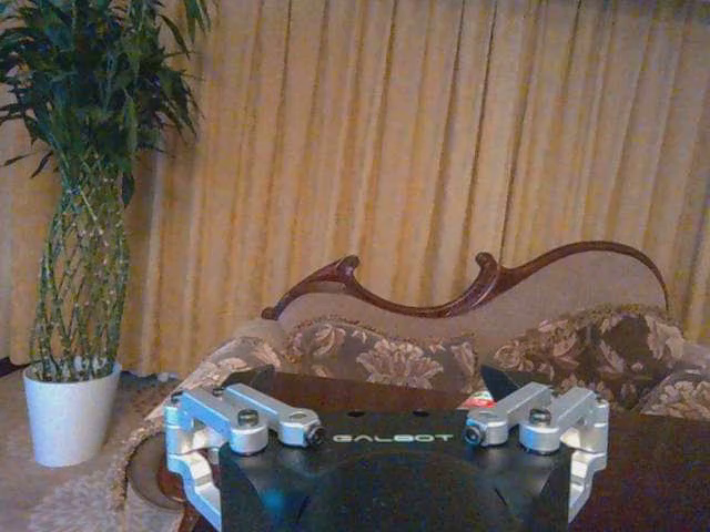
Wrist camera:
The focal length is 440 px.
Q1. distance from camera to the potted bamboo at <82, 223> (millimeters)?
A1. 1609mm.

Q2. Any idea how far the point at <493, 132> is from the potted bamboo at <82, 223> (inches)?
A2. 75in.

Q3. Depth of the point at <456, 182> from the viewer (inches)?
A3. 89in.

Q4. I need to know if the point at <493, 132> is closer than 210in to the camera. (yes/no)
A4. Yes.

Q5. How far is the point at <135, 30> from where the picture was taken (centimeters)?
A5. 157cm.

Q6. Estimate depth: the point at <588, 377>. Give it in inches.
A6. 61in.

